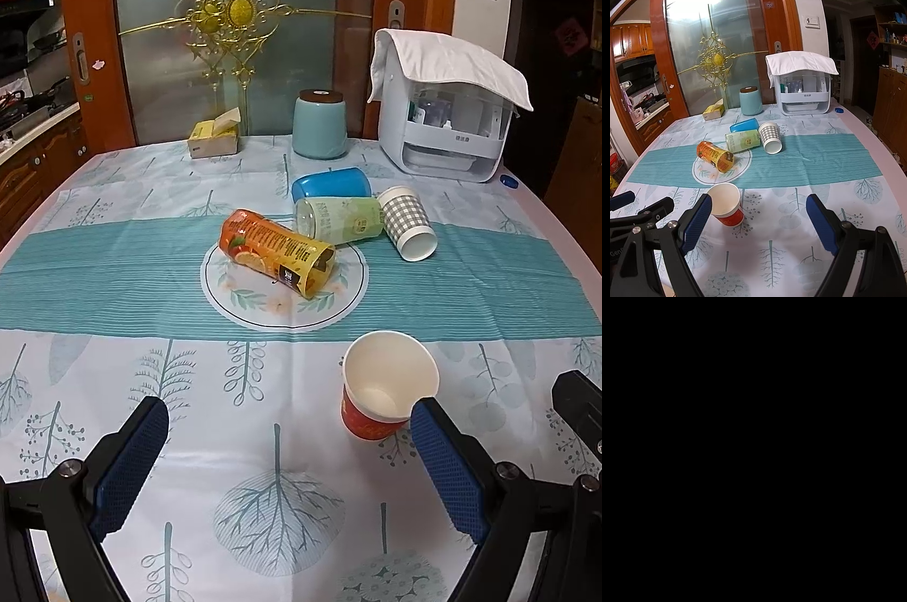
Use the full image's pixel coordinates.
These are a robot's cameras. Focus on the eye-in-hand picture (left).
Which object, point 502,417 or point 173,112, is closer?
point 502,417

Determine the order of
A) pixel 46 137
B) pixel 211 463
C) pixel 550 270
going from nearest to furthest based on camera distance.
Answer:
pixel 211 463 → pixel 550 270 → pixel 46 137

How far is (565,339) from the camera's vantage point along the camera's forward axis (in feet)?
1.11

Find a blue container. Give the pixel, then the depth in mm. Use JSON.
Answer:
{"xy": [331, 183], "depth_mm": 447}

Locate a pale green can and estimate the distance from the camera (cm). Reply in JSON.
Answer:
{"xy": [338, 218], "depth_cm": 38.9}

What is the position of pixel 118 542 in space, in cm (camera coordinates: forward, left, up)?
(17.9, 14.4, -19.3)

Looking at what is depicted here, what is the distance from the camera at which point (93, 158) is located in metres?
0.70

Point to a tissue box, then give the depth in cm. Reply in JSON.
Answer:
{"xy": [213, 138], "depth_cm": 61.0}

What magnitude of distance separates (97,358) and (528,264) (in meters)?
0.62

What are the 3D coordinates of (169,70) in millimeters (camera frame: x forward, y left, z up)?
(618, 315, 576)

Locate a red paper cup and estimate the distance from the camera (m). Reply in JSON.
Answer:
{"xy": [386, 391], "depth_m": 0.253}

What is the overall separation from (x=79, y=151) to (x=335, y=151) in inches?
69.69

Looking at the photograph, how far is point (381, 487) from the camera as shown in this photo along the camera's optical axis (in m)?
0.23

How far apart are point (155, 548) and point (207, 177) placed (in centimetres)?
57.9

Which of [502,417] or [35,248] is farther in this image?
[35,248]

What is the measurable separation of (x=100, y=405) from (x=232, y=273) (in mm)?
215

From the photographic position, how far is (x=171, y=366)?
0.983 feet

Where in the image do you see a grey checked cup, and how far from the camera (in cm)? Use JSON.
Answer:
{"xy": [408, 224], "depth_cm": 39.0}

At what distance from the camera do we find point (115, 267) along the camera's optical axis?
397mm

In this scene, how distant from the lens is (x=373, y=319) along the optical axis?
35.1 cm

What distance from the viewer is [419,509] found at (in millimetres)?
215

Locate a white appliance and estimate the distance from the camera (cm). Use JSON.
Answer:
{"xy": [448, 111], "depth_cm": 51.8}

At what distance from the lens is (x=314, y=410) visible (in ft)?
0.91
